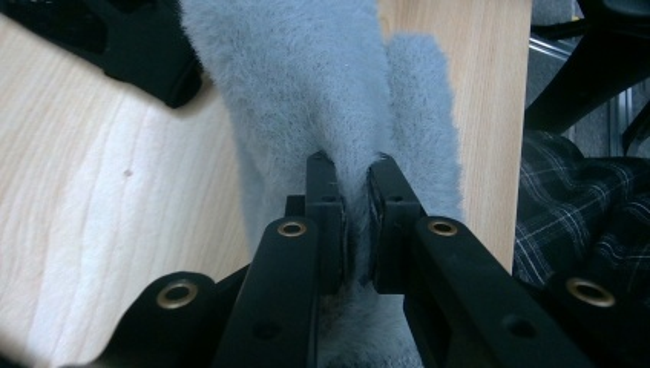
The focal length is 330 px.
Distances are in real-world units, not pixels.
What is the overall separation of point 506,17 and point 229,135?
0.783 feet

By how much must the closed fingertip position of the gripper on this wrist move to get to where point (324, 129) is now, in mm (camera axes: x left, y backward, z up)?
(10, 1, 20)

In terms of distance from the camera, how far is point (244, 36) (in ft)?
0.369

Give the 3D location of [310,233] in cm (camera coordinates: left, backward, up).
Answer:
(0.3, -7.5, -1.1)

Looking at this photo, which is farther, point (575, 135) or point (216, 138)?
point (575, 135)

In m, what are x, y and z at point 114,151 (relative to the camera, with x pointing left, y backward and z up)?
(0.119, -0.186, 0.019)

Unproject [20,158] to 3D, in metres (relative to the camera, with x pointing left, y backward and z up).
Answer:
(0.163, -0.177, 0.014)

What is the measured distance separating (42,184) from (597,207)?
0.411 meters

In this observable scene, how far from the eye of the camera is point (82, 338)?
0.521 feet

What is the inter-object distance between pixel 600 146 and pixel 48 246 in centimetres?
145.5

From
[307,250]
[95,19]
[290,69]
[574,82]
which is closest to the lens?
[307,250]

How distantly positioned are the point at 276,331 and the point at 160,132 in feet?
0.576

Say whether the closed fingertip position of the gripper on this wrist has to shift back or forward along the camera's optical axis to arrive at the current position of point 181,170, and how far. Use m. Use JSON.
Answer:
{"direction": "forward", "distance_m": 0.077}

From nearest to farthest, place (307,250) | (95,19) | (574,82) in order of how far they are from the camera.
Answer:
(307,250) < (95,19) < (574,82)

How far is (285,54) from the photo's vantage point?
0.368 feet

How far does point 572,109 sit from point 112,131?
49.7cm

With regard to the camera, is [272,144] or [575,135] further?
[575,135]

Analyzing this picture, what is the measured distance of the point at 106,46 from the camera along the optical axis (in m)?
0.186

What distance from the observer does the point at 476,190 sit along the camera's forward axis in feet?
0.707

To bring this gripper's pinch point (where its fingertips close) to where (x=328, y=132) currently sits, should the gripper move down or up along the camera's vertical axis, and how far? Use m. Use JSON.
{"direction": "up", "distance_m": 0.019}

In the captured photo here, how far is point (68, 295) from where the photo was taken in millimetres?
163

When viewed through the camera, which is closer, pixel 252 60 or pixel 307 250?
pixel 307 250

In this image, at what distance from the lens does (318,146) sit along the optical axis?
4.62 inches

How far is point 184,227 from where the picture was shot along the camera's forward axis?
0.181 m

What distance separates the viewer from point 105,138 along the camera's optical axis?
7.36 inches

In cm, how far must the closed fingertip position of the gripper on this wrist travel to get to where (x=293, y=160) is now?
2.6

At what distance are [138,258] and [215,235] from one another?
4.0 cm
